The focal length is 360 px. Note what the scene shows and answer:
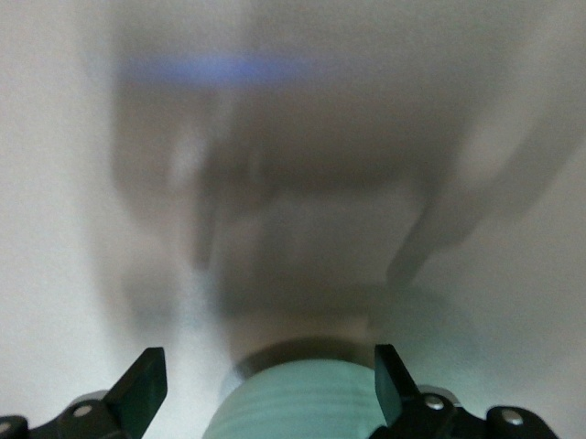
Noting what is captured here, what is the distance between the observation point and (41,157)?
0.413ft

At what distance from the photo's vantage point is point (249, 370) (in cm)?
21.0

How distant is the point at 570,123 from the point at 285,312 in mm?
139

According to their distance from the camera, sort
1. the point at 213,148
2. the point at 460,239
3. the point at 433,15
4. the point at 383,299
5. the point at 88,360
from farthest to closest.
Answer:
the point at 88,360, the point at 383,299, the point at 460,239, the point at 213,148, the point at 433,15

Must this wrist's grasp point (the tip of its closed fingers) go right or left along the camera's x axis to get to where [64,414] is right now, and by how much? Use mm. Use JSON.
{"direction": "left", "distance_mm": 55}

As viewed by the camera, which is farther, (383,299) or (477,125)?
(383,299)

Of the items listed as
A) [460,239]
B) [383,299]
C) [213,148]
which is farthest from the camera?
[383,299]

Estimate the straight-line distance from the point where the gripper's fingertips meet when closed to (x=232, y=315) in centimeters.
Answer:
2.9

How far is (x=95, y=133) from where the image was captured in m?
0.120

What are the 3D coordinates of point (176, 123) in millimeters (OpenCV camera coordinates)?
(-40, -33, 118)

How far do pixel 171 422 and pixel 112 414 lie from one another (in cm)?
17.1

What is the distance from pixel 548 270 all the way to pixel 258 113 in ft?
0.479

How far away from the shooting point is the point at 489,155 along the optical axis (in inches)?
4.94

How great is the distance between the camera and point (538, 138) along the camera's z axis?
121 millimetres

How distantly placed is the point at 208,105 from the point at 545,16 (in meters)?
0.102

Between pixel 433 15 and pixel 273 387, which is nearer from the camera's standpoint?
pixel 433 15

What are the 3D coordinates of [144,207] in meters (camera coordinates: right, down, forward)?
(-0.059, -0.005, 0.139)

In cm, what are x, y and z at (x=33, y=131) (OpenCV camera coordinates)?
(-8.9, -3.1, 12.0)

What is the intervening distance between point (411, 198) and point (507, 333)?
11.0cm

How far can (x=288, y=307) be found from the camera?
17.6 centimetres

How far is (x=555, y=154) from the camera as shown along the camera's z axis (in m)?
0.125

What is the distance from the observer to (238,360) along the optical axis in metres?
0.204

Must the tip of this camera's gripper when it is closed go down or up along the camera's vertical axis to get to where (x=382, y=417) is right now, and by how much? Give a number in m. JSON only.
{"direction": "down", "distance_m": 0.026}

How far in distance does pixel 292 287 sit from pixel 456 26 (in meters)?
0.119

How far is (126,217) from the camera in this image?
0.466ft

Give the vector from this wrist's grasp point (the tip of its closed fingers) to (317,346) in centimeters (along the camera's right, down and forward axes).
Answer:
(2.3, 0.9, 3.1)

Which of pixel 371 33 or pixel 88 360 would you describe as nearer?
pixel 371 33
